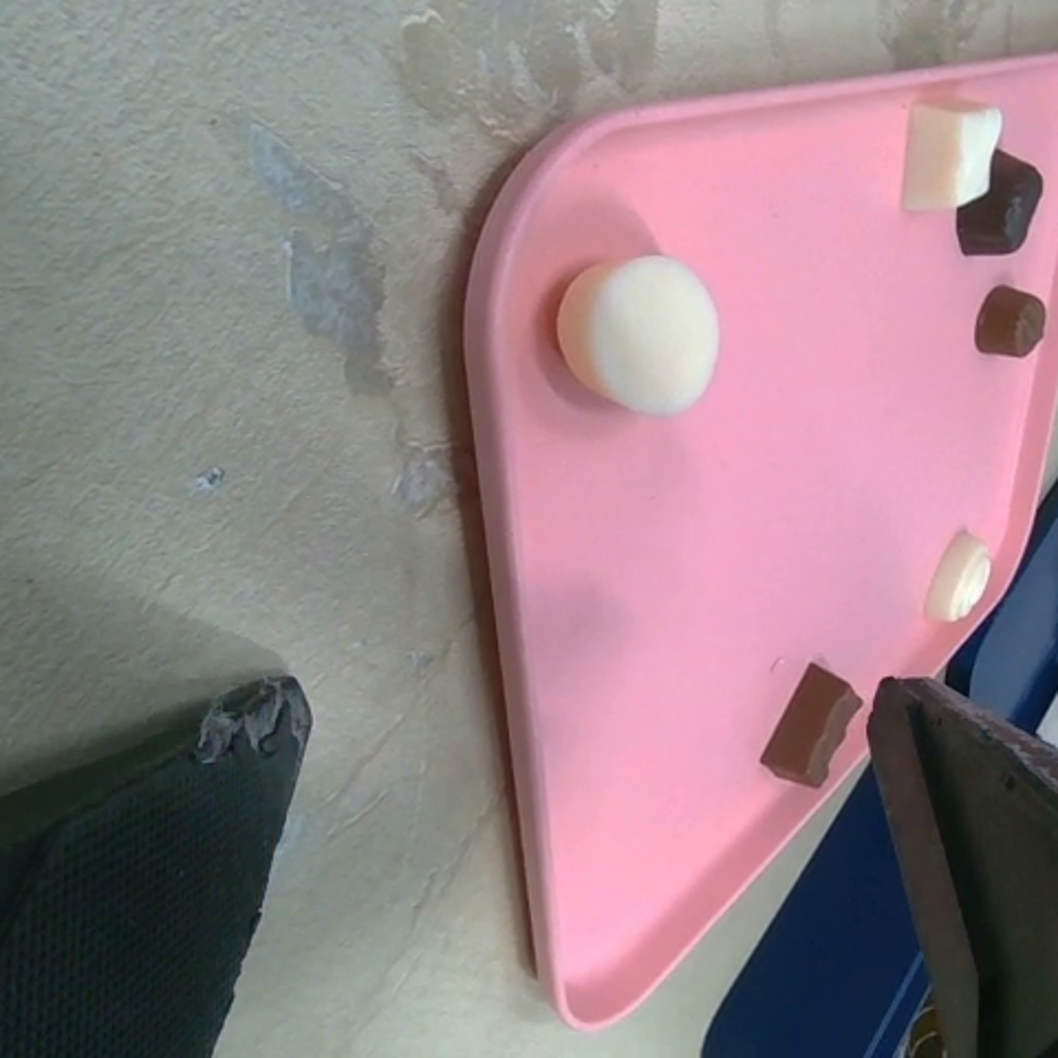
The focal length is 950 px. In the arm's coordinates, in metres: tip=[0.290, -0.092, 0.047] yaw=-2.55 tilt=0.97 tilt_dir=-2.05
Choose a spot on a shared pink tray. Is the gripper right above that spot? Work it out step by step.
Shared pink tray: pixel (715, 538)
Going straight down, the gripper lands at: (437, 621)
Error right in the picture ≈ 0.085 m
Error up in the picture ≈ -0.013 m (as if seen from straight overhead; perspective puts the point's pixel above the landing spot)
Picture right, in the arm's axes = (cos(yaw), sin(yaw)) = (cos(-2.55), sin(-2.55)) = (-0.830, -0.558)
Picture up, in the arm's axes = (-sin(yaw), cos(yaw)) = (0.558, -0.830)
Move = error right × picture right + error up × picture up = 0.085 × (-0.830, -0.558) + (-0.013) × (0.558, -0.830) = (-0.078, -0.037) m
Goal = tip + move = (0.290, -0.092) + (-0.078, -0.037) = (0.212, -0.129) m
Length of the move = √((-0.078)² + (-0.037)²) = 0.086 m
Lined up (within 0.02 m)? 0.086 ≥ 0.02, so no
